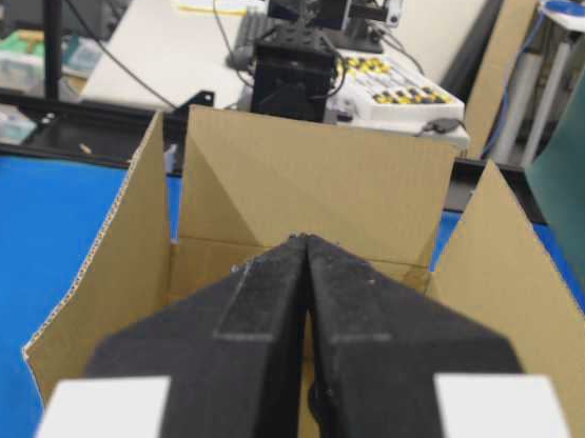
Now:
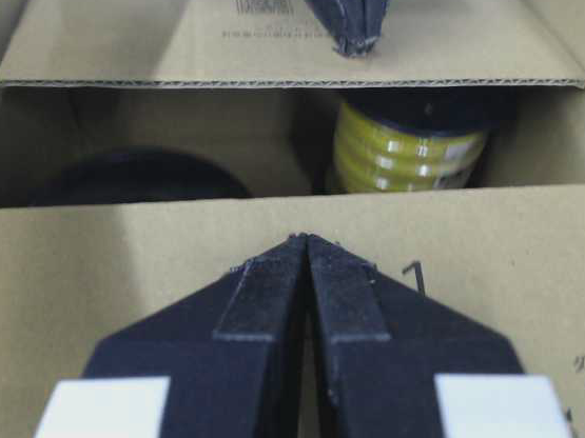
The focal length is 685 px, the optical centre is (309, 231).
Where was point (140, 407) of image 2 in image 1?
on the gripper
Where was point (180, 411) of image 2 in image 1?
on the gripper
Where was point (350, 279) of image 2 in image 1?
on the gripper
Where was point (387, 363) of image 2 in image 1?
on the gripper
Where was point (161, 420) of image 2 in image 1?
on the gripper
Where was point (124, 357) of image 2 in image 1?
on the gripper
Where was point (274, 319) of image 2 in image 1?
on the gripper
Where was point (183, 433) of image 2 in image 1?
on the gripper
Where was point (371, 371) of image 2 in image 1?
on the gripper
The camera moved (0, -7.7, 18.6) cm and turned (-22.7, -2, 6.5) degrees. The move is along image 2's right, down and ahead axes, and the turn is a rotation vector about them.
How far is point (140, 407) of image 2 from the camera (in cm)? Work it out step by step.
Match in image 1: it moves with the camera, so can't triangulate
Depth: about 8.0 cm
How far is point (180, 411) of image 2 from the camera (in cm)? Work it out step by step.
Match in image 1: it moves with the camera, so can't triangulate
Depth: about 7.9 cm
